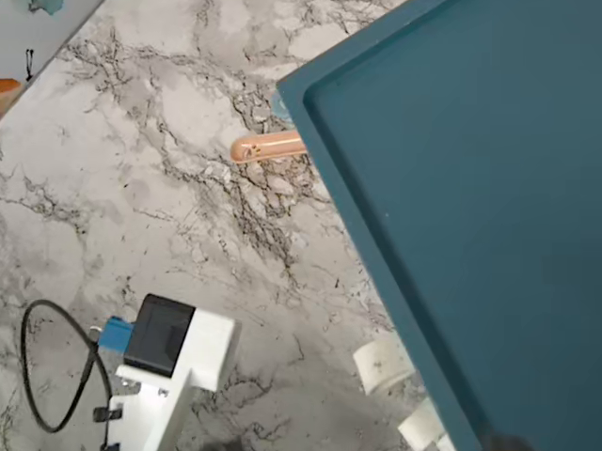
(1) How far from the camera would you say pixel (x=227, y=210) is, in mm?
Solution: It's 494 mm away.
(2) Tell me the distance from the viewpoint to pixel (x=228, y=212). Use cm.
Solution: About 49.4 cm from the camera.
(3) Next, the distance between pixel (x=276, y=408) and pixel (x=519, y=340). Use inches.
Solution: Roughly 10.9 in in a straight line.
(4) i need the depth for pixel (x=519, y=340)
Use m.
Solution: Roughly 0.166 m from the viewpoint.
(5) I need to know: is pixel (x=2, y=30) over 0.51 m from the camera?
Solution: yes
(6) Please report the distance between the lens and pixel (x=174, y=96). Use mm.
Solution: 563 mm, roughly.
